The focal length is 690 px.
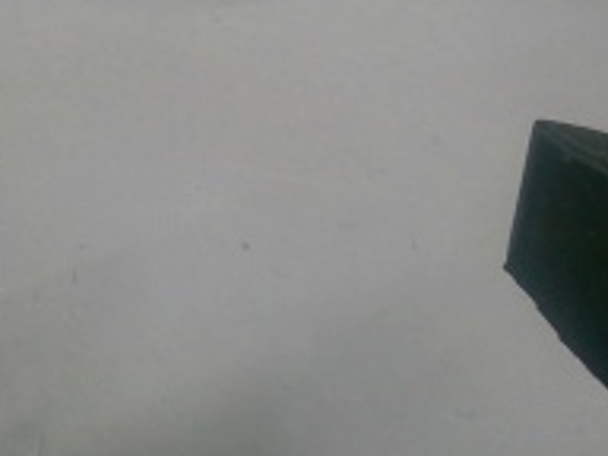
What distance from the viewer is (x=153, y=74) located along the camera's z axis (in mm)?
212

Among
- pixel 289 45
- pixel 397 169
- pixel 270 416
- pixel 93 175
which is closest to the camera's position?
pixel 270 416

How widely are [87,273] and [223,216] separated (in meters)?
0.038

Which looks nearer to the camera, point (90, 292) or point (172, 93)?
point (90, 292)

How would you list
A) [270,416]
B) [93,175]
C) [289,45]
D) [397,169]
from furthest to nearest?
[289,45], [397,169], [93,175], [270,416]

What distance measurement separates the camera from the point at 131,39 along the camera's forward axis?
0.734ft

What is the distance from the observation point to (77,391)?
0.137 metres

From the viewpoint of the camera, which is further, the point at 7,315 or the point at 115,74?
the point at 115,74

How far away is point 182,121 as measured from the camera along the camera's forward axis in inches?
7.85

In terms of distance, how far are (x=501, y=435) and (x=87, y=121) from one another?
5.29 inches

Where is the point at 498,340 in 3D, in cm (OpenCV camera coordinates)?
(4.4, 2.6, 16.5)

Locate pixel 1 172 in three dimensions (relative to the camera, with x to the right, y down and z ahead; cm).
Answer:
(-8.1, -1.5, 17.4)

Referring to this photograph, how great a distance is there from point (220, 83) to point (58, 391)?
0.113 m

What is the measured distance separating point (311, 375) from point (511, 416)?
0.139ft

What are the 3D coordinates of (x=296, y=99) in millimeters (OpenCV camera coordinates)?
(-3, -40, 214)

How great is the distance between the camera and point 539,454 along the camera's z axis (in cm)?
14.7

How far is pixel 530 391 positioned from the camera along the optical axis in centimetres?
15.7

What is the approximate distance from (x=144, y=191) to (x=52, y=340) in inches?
1.95

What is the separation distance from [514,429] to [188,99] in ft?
0.414

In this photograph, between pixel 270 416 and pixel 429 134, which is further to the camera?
pixel 429 134

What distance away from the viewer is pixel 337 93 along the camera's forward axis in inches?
8.66

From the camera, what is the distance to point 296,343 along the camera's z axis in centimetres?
15.5

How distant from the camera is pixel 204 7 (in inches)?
9.57
